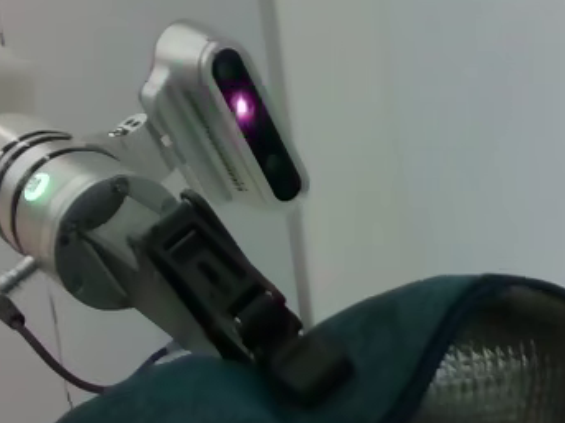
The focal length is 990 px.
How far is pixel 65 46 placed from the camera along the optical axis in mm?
1453

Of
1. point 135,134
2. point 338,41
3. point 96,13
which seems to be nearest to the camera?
point 135,134

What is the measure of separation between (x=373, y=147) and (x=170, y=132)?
64.9 cm

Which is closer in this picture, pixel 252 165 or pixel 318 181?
pixel 252 165

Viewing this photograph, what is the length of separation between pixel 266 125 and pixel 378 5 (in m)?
0.597

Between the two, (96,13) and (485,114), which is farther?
(96,13)

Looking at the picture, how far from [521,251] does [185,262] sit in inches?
21.67

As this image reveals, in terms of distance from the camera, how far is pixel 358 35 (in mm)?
1131

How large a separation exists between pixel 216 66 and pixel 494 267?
1.645ft

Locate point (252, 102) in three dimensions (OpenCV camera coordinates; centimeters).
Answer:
(-1.5, -5.4, 50.5)

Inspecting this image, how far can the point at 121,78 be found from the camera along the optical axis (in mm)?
1467

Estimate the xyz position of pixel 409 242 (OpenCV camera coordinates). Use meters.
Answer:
(0.140, 0.034, 1.092)

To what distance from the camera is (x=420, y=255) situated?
107.0 centimetres

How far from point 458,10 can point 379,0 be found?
16.8cm

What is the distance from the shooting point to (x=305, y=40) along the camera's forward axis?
130.0 centimetres

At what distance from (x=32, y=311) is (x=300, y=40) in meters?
0.591

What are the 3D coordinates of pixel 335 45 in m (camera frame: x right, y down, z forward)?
(0.063, -0.198, 1.201)

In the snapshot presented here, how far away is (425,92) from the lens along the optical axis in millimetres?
997

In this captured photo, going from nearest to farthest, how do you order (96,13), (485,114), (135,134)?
(135,134) < (485,114) < (96,13)

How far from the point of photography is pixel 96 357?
1.558 m

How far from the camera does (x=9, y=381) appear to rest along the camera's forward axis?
1.552 meters

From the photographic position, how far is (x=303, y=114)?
4.445 ft
